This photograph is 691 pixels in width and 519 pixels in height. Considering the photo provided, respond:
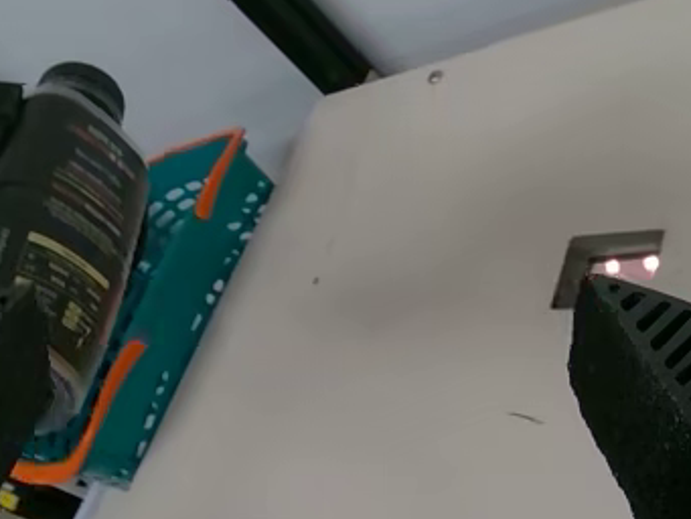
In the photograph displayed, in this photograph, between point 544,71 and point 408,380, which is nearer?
point 408,380

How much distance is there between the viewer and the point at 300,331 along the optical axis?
0.630 metres

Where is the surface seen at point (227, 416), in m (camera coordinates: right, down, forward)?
(-0.094, 0.127, 0.636)

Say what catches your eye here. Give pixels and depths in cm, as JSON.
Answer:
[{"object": "teal basket", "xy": [185, 272], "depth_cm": 72.2}]

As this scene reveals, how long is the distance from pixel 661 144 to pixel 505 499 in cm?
23.2

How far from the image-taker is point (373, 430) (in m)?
0.515

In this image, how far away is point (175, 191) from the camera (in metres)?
0.949

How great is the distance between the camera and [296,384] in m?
0.599

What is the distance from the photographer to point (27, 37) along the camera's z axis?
1.067 m

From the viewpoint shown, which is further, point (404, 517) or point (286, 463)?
point (286, 463)

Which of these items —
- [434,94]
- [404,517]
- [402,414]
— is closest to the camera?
[404,517]

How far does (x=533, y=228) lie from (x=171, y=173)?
527 mm

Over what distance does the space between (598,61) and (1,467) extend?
533 millimetres

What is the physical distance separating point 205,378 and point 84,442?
0.369 ft

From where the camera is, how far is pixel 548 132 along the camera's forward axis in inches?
21.90

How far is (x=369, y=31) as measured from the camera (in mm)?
781

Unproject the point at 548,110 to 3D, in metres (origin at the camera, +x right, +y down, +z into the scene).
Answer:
(0.144, -0.105, 0.569)

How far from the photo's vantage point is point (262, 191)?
802 millimetres
